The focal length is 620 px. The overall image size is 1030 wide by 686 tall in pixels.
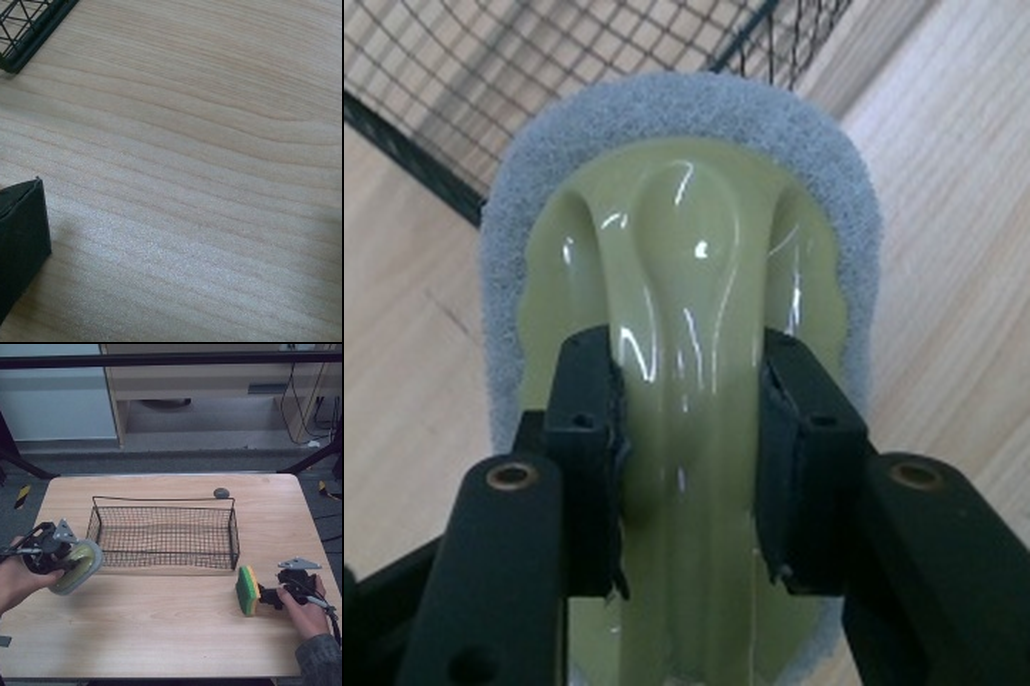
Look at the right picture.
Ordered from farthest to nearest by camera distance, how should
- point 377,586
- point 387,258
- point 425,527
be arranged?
point 387,258 > point 425,527 > point 377,586

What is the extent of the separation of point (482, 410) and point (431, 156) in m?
0.12

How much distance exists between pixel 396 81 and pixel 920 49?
22.9 centimetres

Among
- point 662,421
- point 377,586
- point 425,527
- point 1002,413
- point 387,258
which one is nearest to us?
point 377,586

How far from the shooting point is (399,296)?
10.64 inches

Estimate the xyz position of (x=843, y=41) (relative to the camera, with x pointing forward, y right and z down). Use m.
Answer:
(0.257, 0.062, -0.121)

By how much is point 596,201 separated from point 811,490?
5.0 cm

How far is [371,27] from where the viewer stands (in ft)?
0.95

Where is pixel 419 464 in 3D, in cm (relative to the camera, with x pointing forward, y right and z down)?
(25.8, -11.6, 5.3)

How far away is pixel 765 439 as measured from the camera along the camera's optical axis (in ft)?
0.29

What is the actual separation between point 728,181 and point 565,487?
0.05 metres

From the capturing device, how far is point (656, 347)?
0.286 ft

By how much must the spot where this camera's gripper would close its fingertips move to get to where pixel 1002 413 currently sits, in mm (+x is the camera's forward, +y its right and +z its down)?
(116, 113, 17)

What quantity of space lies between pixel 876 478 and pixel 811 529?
0.037 feet

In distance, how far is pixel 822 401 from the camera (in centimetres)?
8.2

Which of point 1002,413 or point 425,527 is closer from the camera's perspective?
point 1002,413

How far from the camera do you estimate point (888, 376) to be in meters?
0.24

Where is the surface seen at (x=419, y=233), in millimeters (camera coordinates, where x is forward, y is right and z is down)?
(272, -123, -50)

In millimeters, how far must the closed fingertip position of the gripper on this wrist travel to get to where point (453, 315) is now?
181

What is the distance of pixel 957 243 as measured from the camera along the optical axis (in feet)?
0.79

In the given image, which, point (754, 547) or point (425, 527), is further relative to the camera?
point (425, 527)

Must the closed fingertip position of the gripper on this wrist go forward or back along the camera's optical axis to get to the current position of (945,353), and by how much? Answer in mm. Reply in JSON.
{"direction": "forward", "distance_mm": 122}

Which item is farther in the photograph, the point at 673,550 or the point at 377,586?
the point at 673,550

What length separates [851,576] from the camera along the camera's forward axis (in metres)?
0.08

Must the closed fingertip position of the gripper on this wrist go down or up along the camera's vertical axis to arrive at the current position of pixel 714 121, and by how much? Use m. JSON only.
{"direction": "up", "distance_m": 0.046}

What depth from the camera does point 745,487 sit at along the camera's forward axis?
90 millimetres

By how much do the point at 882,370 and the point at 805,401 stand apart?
0.17m
